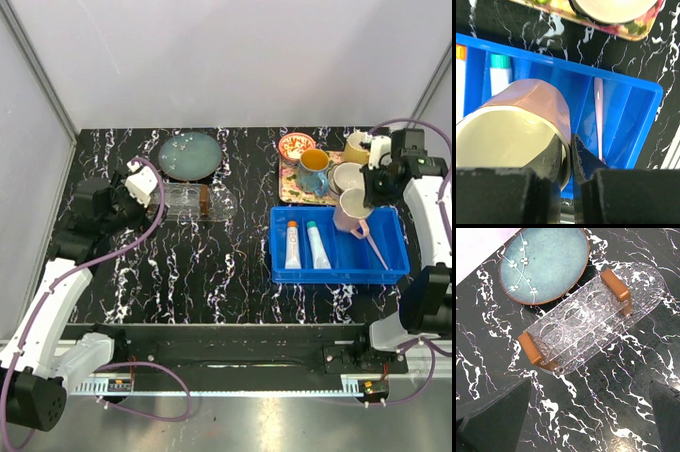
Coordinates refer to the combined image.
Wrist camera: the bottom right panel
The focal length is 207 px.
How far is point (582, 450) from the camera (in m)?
0.358
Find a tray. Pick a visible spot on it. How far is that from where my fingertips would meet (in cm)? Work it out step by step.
Where the fingertips would meet: pixel (588, 383), depth ~ 14.9 cm
Tray: pixel (648, 286), depth ~ 39.4 cm
Forward = object depth - fingertip depth = 39.4 - 14.9 = 24.5 cm
Right of the fingertips ~ 11.3 cm
Down from the fingertips ~ -15.6 cm
Straight-line distance = sqrt(forward**2 + right**2 + down**2) = sqrt(24.5**2 + 11.3**2 + (-15.6)**2) = 31.2 cm
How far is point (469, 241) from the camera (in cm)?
47.1
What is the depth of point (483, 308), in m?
0.489
